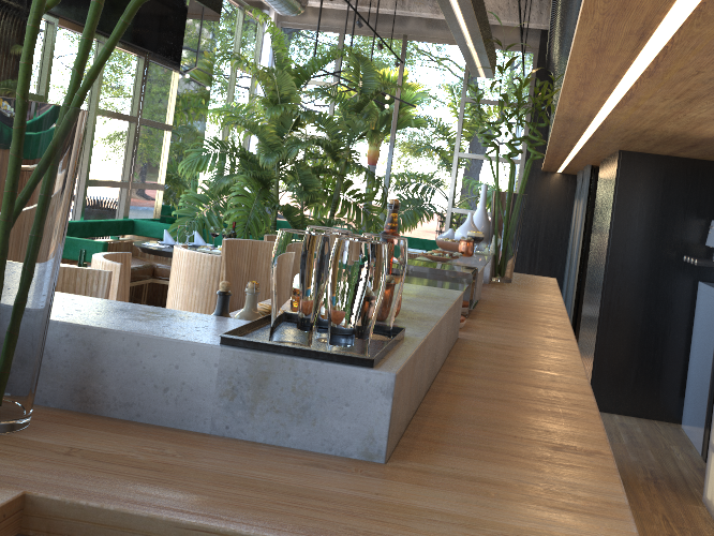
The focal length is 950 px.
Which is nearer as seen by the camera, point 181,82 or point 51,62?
point 51,62

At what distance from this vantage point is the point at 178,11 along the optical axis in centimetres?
1002

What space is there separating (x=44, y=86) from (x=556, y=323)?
5.86 metres

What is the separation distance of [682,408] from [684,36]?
17.3 feet

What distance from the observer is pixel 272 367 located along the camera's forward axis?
1.65 meters

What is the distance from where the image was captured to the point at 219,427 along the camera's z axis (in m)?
1.68

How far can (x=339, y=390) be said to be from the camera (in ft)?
5.36

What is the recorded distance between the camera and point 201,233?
9.97 metres

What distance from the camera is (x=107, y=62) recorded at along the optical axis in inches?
369

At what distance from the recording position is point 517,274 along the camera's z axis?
244 inches

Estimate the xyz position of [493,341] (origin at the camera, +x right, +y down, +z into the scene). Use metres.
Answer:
(0.45, 0.24, 3.15)

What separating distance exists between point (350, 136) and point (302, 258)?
8.83 m

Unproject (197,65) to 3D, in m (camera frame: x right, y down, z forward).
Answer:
(-1.78, -2.26, 10.54)

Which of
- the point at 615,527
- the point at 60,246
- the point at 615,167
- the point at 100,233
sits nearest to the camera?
the point at 615,527

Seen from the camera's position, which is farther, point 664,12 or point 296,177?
point 296,177

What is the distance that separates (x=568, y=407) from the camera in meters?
2.25

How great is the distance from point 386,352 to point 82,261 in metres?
5.81

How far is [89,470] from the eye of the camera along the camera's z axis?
4.66ft

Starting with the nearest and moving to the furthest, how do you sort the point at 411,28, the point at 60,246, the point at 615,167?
the point at 60,246 → the point at 615,167 → the point at 411,28

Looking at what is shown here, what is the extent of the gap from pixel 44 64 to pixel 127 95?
1.75m

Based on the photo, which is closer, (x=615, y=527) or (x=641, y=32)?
(x=615, y=527)

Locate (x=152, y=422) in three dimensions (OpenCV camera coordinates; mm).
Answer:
(-351, 264, 1698)

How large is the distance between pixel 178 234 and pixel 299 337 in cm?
678
